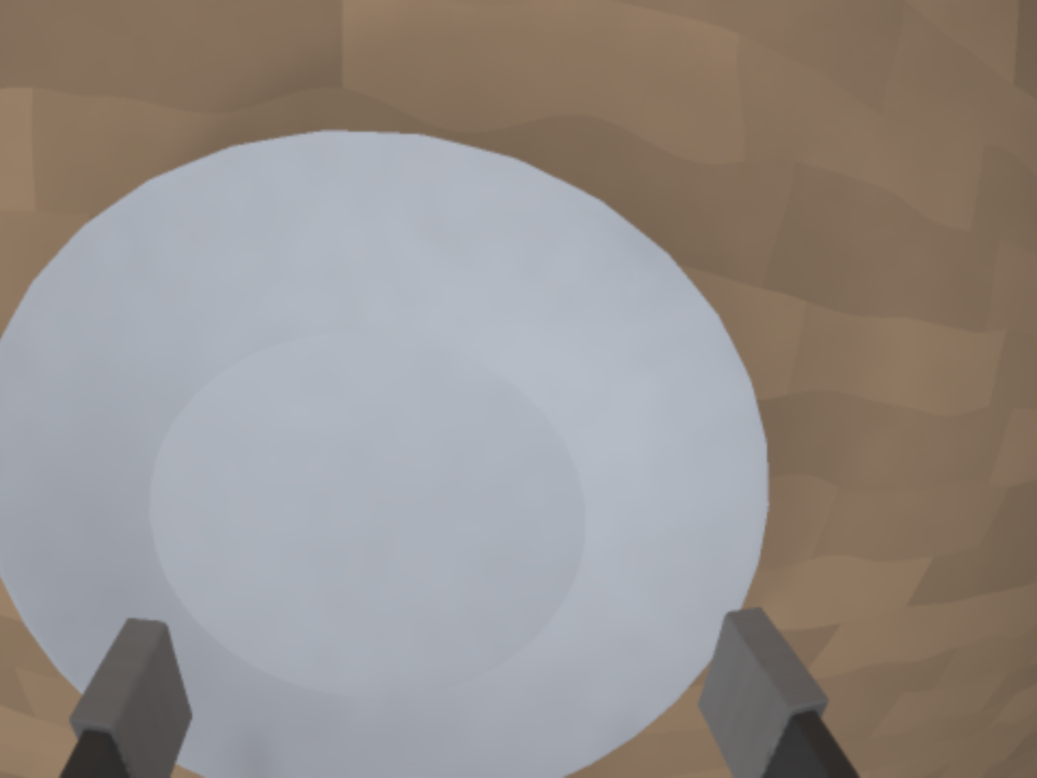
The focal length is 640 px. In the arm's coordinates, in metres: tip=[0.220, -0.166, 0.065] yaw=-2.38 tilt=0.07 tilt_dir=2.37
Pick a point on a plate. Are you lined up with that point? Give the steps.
Plate: pixel (376, 459)
Going straight down, the gripper lands at: (436, 478)
Offset right in the picture ≈ -0.016 m
Offset up in the picture ≈ 0.005 m
Picture right, in the arm's axes = (cos(yaw), sin(yaw)) = (cos(-2.38), sin(-2.38)) = (-0.724, -0.690)
Picture up, in the arm's axes = (-sin(yaw), cos(yaw)) = (0.690, -0.724)
Move = offset right * picture right + offset up * picture up = -0.016 * (-0.724, -0.690) + 0.005 * (0.690, -0.724) = (0.015, 0.007) m
New position = tip + move = (0.220, -0.166) + (0.015, 0.007) = (0.235, -0.159) m
Distance to move = sqrt(0.015^2 + 0.007^2) = 0.017 m
Lined up (within 0.02 m)? 0.017 < 0.02, so yes
